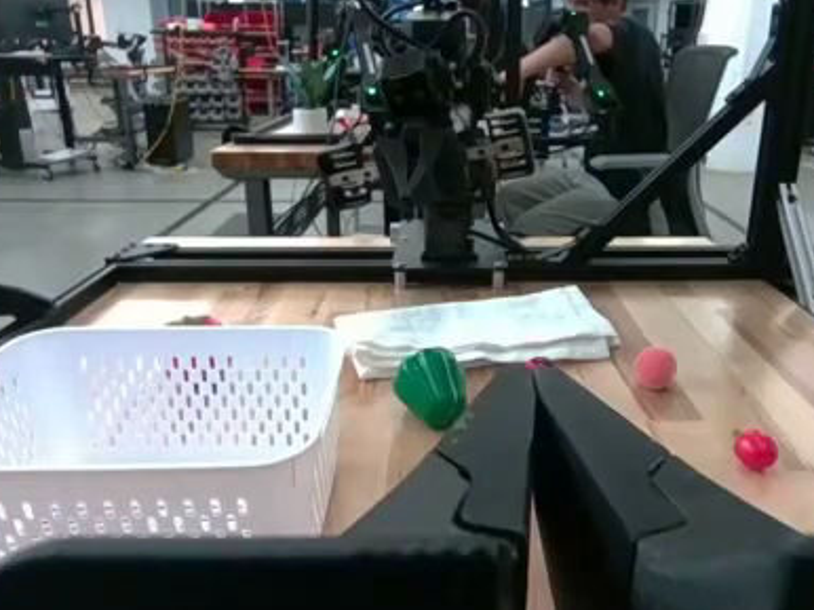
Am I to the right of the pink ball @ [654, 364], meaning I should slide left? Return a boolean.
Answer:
false
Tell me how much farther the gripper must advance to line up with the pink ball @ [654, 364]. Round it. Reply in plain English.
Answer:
0.37 m or so.
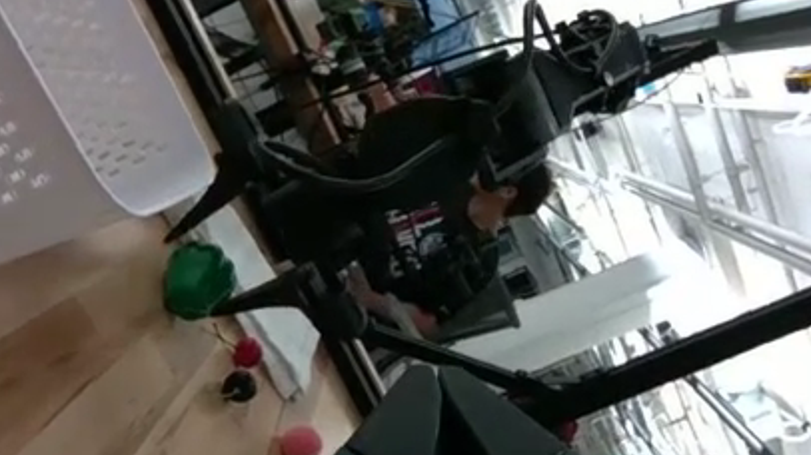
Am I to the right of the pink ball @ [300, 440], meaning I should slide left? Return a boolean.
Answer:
true
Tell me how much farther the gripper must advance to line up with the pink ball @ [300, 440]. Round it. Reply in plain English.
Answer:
0.36 m or so.
